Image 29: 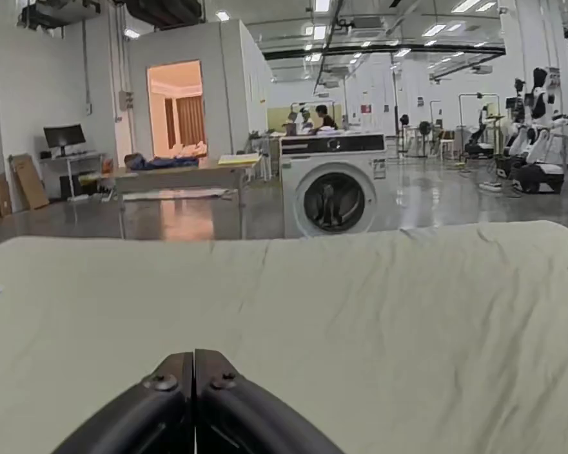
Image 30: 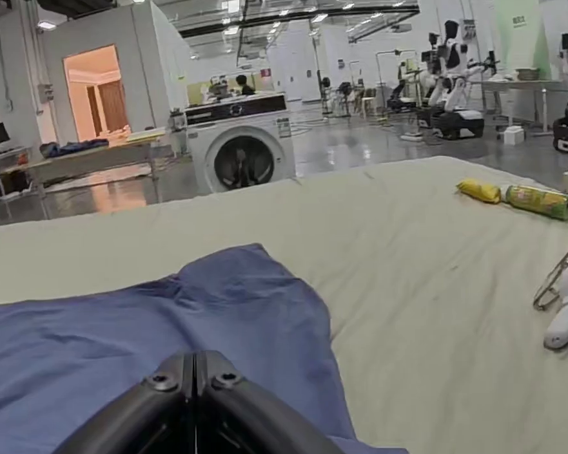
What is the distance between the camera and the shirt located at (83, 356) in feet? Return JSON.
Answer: {"value_ft": 1.4}
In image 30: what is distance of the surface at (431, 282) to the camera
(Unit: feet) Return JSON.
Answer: {"value_ft": 1.7}
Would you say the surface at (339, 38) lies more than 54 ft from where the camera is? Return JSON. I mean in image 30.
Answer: {"value": false}
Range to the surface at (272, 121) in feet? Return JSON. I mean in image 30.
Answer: {"value_ft": 6.7}
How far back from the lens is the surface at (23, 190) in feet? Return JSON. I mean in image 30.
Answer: {"value_ft": 16.5}
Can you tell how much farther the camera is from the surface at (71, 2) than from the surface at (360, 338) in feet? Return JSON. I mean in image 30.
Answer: {"value_ft": 14.0}
